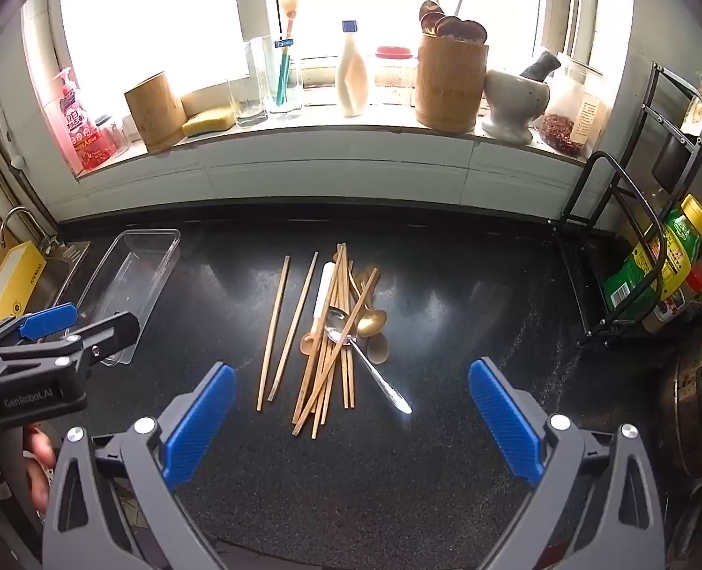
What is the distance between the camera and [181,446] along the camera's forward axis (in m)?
0.065

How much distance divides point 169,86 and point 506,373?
0.681 metres

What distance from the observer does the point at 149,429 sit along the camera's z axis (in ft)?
0.201

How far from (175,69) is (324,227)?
42.5 cm

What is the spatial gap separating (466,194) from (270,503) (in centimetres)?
51.6

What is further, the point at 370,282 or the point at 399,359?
the point at 370,282

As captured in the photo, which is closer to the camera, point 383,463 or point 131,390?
point 383,463

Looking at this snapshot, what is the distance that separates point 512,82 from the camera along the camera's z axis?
0.256 m

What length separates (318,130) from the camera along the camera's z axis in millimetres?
373

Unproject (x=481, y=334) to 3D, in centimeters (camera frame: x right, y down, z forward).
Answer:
(17.5, 6.7, 35.6)

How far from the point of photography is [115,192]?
0.482m

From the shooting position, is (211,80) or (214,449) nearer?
(214,449)

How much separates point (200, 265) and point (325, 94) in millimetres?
357

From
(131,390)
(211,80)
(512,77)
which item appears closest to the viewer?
(512,77)

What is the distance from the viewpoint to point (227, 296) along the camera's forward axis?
413mm

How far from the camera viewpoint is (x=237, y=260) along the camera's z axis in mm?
455

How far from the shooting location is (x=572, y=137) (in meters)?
0.297

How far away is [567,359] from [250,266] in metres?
0.511

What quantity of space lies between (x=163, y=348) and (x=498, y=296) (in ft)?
1.680

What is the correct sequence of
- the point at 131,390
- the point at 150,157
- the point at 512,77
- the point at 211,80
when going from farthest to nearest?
the point at 150,157 > the point at 211,80 > the point at 131,390 > the point at 512,77

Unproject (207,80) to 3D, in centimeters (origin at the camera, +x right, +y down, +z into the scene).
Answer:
(-25.8, -36.5, 37.0)

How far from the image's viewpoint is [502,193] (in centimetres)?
41.0

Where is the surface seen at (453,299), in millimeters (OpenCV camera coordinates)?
(146, 20, 390)
